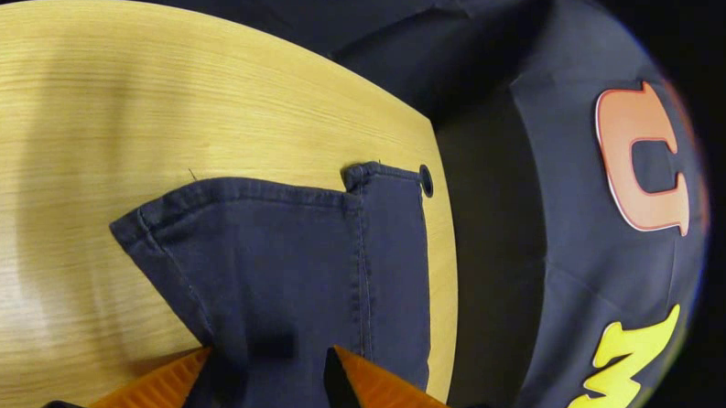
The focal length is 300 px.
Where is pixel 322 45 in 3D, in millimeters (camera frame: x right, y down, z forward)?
(-64, -427, 595)

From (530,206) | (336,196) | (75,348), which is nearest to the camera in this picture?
(75,348)

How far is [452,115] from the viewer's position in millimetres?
557

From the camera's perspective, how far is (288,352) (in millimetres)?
160

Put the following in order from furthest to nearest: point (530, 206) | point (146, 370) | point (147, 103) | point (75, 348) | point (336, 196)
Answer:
point (530, 206) → point (336, 196) → point (147, 103) → point (146, 370) → point (75, 348)

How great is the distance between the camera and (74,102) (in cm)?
8.2

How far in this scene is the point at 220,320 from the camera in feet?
0.419

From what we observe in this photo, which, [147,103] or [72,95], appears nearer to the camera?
[72,95]

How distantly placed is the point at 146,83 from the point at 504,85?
56.2 centimetres

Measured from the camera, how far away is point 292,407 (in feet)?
0.486

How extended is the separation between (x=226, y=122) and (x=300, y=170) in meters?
0.070

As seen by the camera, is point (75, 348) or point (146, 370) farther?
point (146, 370)

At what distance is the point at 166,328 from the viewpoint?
105 millimetres

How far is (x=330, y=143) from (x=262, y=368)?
8.21 inches

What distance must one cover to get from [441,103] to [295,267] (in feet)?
1.733

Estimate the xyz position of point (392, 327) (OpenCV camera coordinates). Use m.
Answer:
(0.036, 0.140, 0.276)

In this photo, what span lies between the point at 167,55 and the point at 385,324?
0.312 m

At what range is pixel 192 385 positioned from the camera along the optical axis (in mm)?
78

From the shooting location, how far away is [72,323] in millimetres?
66

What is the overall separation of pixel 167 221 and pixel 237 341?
0.084 m

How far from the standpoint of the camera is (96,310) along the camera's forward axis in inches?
3.07

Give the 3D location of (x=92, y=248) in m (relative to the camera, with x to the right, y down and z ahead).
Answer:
(-0.114, 0.018, 0.084)

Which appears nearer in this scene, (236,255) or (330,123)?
(236,255)
